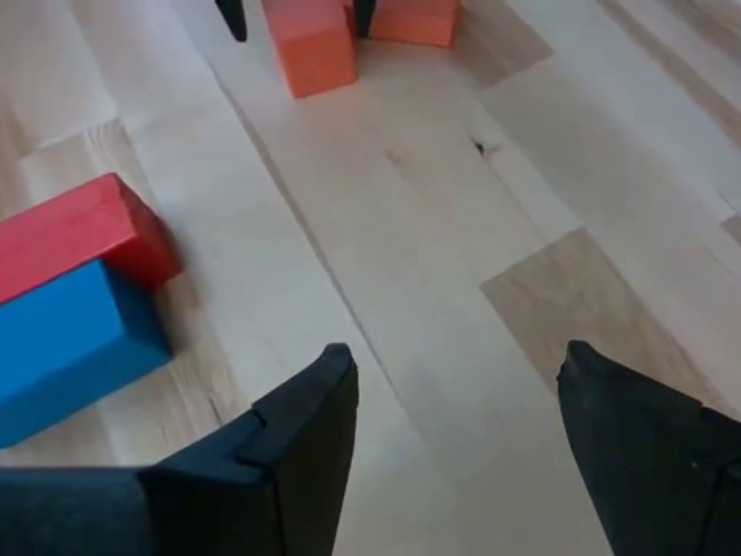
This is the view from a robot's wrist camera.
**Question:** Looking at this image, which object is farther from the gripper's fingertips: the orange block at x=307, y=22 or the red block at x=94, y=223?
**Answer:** the orange block

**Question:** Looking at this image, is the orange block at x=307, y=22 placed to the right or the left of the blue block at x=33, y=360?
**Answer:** right

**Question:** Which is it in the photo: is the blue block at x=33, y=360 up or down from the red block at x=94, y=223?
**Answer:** down

